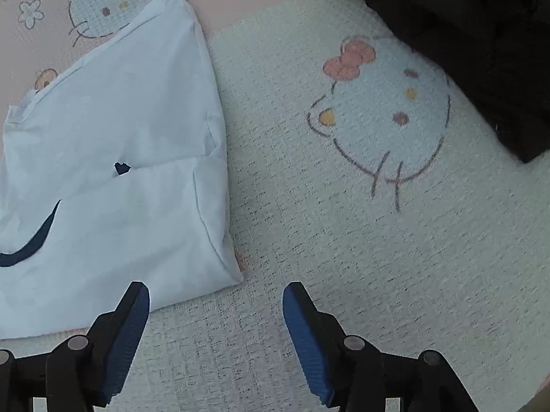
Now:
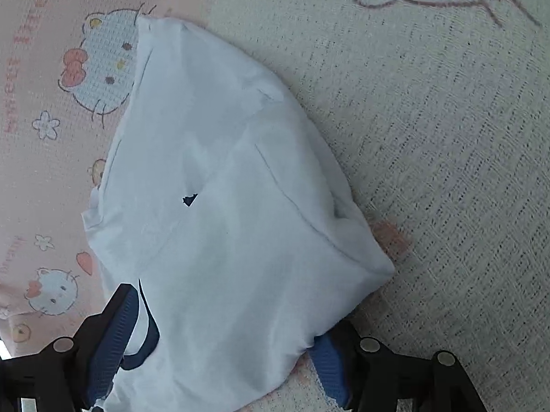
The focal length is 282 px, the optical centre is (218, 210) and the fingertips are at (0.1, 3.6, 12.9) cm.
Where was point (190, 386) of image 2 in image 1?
[54, 298]
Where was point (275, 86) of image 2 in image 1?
[219, 132]
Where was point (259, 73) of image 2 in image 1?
[216, 115]
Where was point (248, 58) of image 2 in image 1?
[217, 96]
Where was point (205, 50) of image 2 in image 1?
[195, 62]
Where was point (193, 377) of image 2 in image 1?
[61, 292]
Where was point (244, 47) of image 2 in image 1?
[220, 82]
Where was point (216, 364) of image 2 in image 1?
[87, 290]
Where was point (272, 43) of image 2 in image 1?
[240, 97]
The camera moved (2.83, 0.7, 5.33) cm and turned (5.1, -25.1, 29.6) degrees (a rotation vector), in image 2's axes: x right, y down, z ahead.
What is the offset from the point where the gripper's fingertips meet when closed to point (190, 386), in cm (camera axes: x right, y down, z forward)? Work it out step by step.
Same point in image 1: (54, 298)
Lens distortion: too large to triangulate
Estimated depth ≈ 13.4 cm
Right of the camera ≈ -1.5 cm
Down from the camera ≈ 9.7 cm
Offset = (right, down, depth) − fingertips = (-1.5, 9.7, 13.4) − (0.1, 3.6, 12.9) = (-1.6, 6.1, 0.5) cm
Between the fingers? no
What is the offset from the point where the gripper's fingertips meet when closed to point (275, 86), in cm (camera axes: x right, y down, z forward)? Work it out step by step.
Same point in image 1: (219, 132)
Lens distortion: too large to triangulate
Estimated depth ≈ 11.7 cm
Right of the camera ≈ 2.6 cm
Down from the camera ≈ -5.6 cm
Offset = (right, down, depth) − fingertips = (2.6, -5.6, 11.7) − (0.1, 3.6, 12.9) = (2.5, -9.2, -1.2) cm
Between the fingers? no
